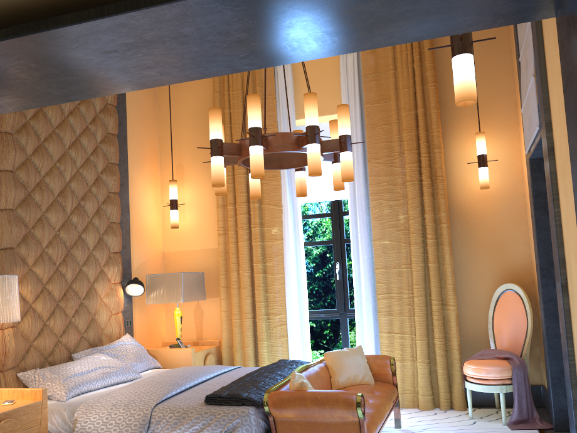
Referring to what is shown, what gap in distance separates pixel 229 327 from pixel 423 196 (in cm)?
241

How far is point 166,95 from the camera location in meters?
6.55

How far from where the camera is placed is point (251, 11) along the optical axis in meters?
1.70

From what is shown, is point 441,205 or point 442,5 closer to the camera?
point 442,5

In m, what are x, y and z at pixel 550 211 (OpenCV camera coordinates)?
(1.69, -0.03, 3.55)

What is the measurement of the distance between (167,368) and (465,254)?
312cm

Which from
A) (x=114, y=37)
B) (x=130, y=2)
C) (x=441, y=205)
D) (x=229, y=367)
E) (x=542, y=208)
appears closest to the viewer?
(x=130, y=2)

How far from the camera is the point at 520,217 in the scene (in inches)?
205

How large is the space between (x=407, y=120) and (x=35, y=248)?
3514 millimetres

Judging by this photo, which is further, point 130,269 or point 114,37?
point 130,269

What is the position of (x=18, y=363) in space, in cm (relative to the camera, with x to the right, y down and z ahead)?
(-201, 110, 417)

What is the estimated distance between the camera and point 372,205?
5522 mm

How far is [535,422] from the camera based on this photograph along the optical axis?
444cm

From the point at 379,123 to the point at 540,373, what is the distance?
2814 mm

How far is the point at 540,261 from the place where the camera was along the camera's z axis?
4.39 m

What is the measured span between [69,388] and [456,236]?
144 inches

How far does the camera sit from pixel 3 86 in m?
2.20

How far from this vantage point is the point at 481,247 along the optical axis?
5304mm

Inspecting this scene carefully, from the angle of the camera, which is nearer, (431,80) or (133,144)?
(431,80)

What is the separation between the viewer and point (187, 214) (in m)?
6.33

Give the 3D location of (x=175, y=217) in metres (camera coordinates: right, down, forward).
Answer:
(-1.23, 0.01, 6.12)

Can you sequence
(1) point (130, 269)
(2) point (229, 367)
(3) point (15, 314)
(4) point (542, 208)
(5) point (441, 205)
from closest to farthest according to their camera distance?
(3) point (15, 314), (4) point (542, 208), (2) point (229, 367), (5) point (441, 205), (1) point (130, 269)

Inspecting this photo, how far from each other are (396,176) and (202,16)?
4.00 metres
